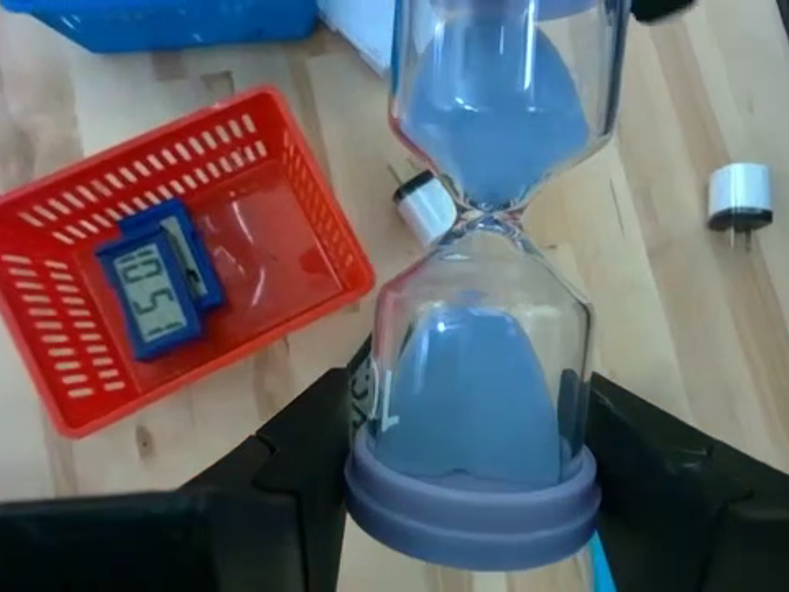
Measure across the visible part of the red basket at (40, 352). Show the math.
Real span ≈ 15.1 cm
Edge pixels: (8, 331), (325, 178)
Span in pixels = sqrt((325 - 8)^2 + (331 - 178)^2) = 352 px
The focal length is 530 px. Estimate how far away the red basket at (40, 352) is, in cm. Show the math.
Distance from the camera = focal length * real span / span in pixels = 530 * 15.1 / 352 = 22.7 cm
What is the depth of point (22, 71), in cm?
29.4
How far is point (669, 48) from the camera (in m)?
0.343
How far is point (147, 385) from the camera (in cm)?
27.9
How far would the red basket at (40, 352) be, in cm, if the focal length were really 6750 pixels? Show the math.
Distance from the camera = focal length * real span / span in pixels = 6750 * 15.1 / 352 = 289.6 cm
